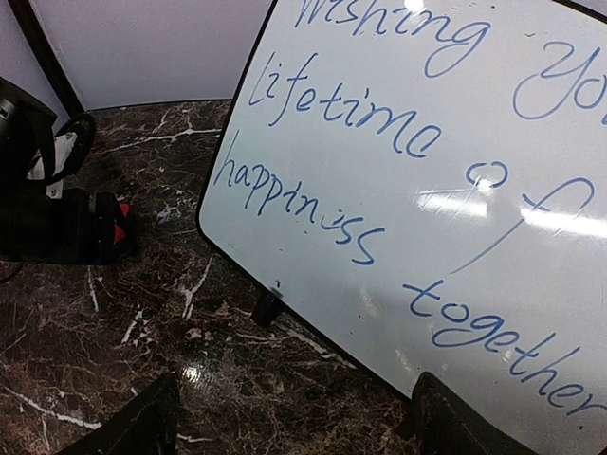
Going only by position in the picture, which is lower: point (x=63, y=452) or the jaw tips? Point (x=63, y=452) is lower in the picture.
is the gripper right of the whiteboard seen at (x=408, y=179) no
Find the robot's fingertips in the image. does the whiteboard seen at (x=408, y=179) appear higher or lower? The whiteboard seen at (x=408, y=179) is higher in the image.
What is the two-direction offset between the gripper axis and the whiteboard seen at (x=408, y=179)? The gripper should go 72 mm to the right and 30 mm up.
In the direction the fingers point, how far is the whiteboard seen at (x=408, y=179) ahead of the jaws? Looks like 131 mm.
